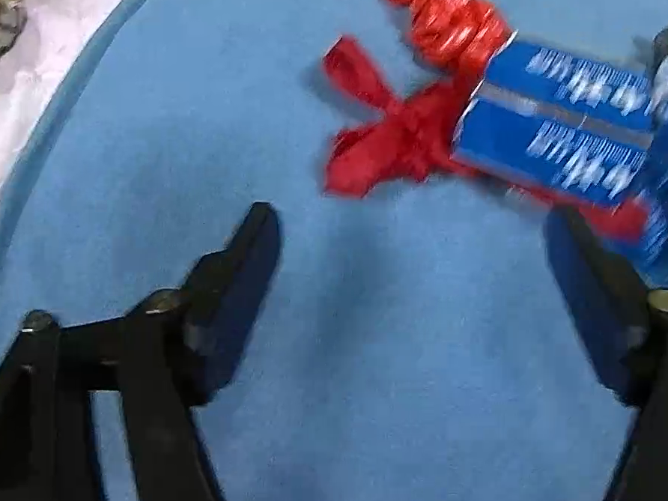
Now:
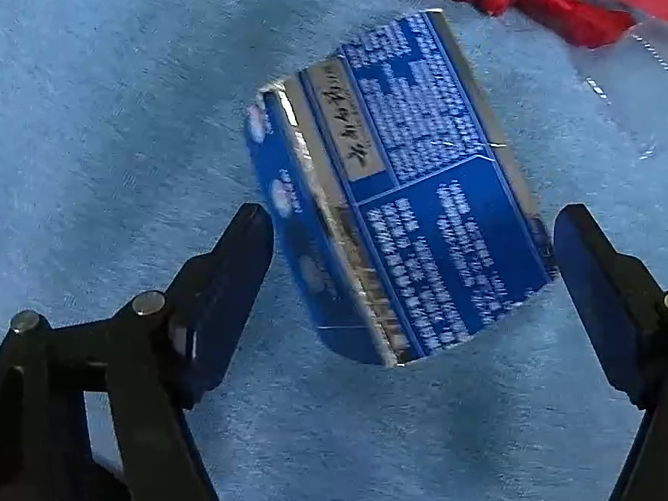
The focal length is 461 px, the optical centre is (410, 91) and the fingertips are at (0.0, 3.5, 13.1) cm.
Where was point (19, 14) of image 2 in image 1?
[51, 289]
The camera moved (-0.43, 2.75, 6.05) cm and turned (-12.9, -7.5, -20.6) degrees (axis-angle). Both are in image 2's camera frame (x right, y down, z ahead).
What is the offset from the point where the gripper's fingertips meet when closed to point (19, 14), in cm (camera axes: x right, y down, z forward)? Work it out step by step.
In image 1: (51, 289)
Lens distortion: too large to triangulate
Depth ≈ 14.6 cm
Right of the camera ≈ -17.3 cm
Down from the camera ≈ -3.4 cm
Offset = (right, down, depth) - fingertips = (-17.3, -3.4, 14.6) - (0.0, 3.5, 13.1) = (-17.3, -6.9, 1.5) cm
Between the fingers? no
